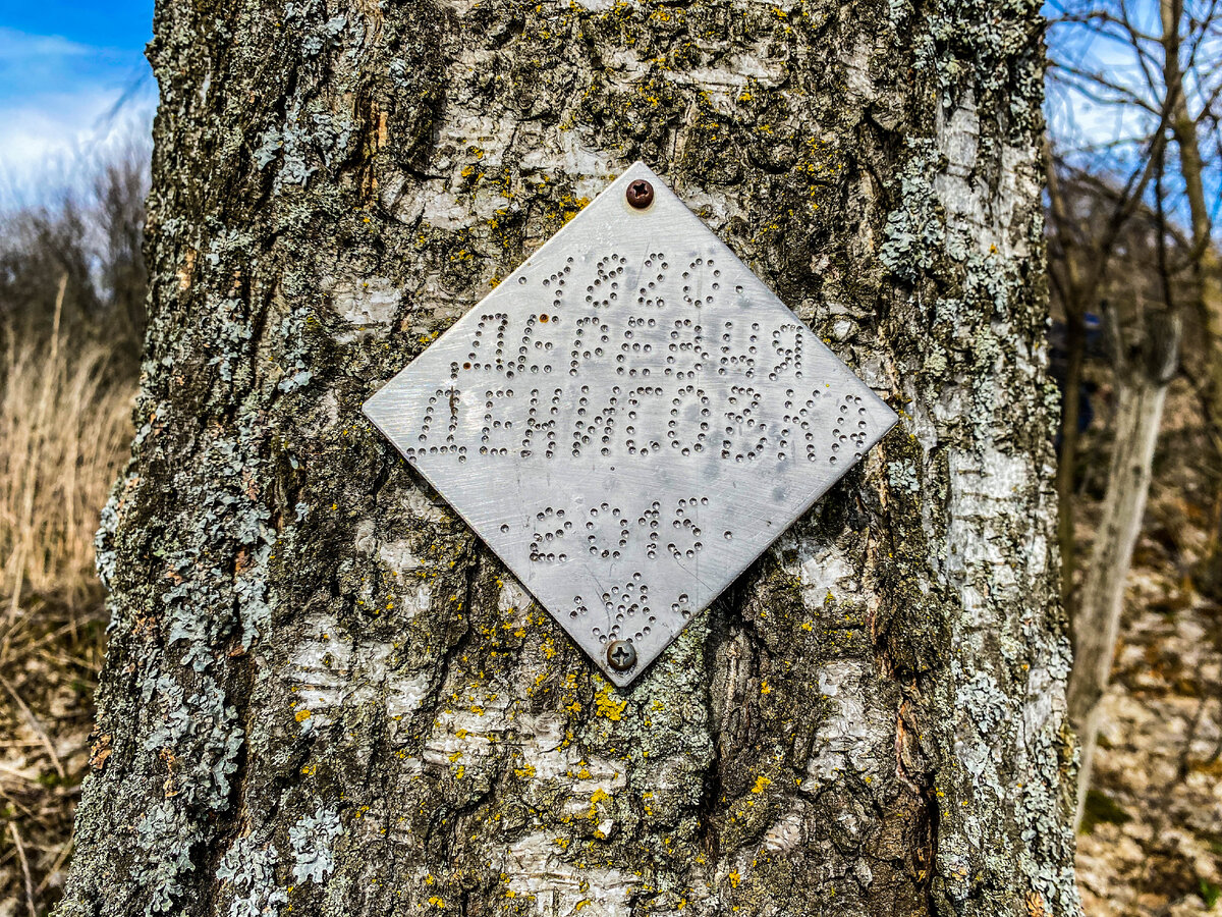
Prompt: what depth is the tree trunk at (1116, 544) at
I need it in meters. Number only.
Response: 1.837

